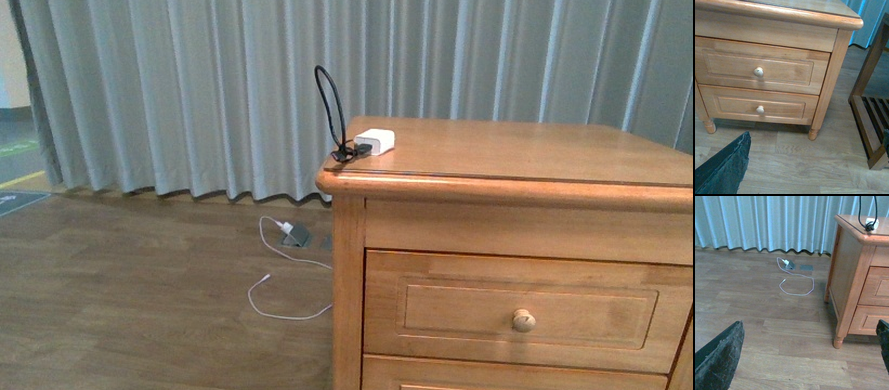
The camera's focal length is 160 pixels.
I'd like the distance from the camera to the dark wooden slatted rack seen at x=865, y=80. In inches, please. About 32.2 in
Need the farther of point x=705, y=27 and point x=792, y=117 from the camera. Point x=792, y=117
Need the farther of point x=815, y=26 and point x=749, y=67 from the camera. Point x=749, y=67
